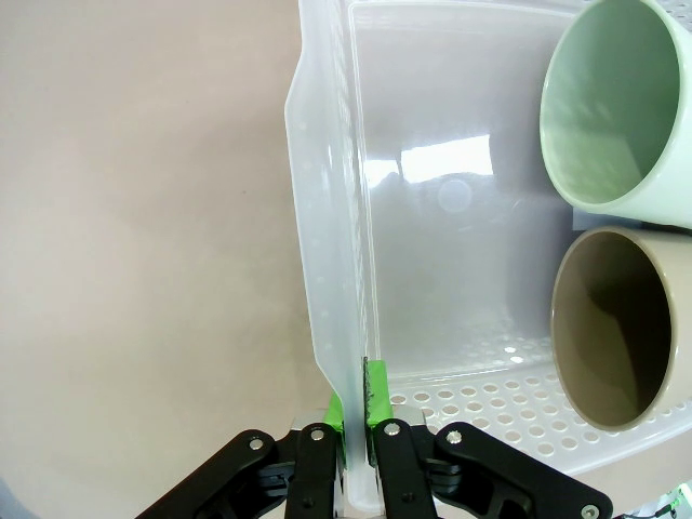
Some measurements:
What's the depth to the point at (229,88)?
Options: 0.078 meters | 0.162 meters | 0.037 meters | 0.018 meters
0.162 meters
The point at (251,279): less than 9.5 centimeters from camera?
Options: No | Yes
No
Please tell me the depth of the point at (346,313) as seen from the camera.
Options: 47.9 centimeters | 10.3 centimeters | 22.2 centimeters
10.3 centimeters
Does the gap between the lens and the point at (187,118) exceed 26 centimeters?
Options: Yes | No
No
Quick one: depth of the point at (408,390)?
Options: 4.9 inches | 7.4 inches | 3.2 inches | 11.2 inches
7.4 inches
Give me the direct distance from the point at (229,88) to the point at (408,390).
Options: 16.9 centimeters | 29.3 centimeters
16.9 centimeters
